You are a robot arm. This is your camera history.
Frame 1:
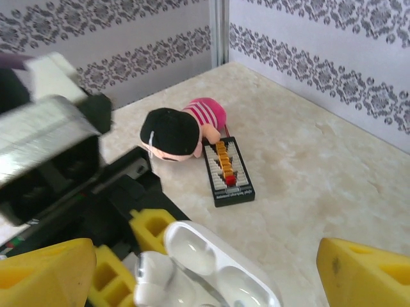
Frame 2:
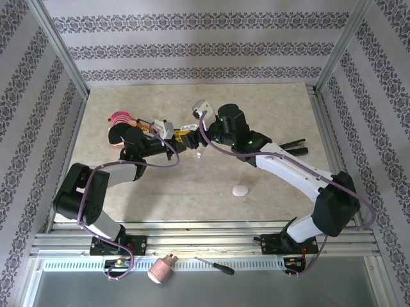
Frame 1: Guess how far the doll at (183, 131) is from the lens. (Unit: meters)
0.426 m
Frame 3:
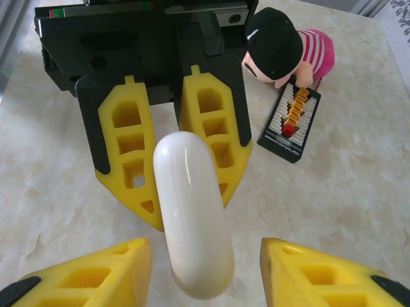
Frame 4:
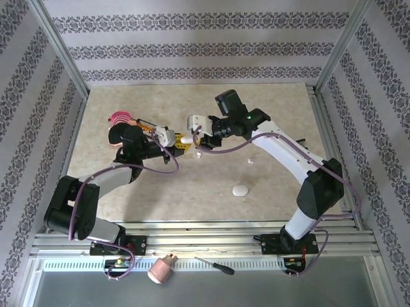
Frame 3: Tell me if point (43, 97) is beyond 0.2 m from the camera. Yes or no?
Yes
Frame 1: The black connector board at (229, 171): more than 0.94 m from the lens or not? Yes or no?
No
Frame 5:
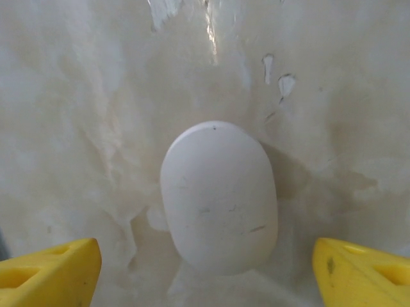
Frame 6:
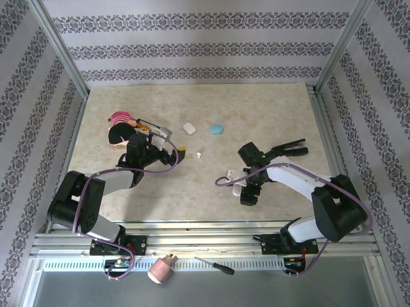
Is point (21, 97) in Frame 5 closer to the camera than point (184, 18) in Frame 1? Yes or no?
Yes
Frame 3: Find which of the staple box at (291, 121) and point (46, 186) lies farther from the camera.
The staple box at (291, 121)
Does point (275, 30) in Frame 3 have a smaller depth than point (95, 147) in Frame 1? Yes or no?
No
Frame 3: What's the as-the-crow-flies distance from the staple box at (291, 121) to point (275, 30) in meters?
0.134 m
